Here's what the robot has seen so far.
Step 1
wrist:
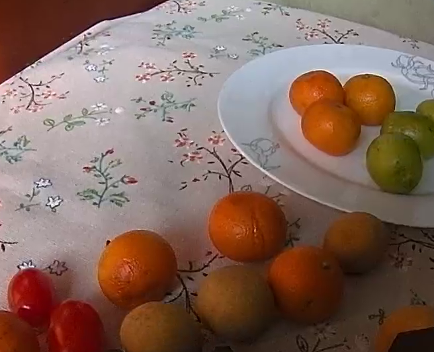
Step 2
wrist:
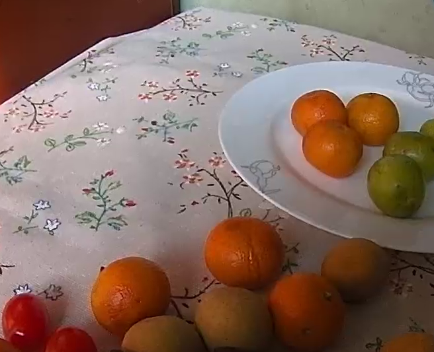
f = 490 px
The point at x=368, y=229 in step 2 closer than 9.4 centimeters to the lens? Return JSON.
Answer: {"answer": false}
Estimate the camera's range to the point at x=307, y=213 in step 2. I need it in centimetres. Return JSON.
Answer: {"answer_cm": 22.7}
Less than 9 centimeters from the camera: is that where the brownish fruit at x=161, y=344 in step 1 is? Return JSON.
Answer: {"answer": false}
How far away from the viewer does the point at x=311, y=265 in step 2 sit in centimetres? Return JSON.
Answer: {"answer_cm": 21.7}
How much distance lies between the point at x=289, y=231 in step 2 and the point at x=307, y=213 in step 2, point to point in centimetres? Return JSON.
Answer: {"answer_cm": 1.6}
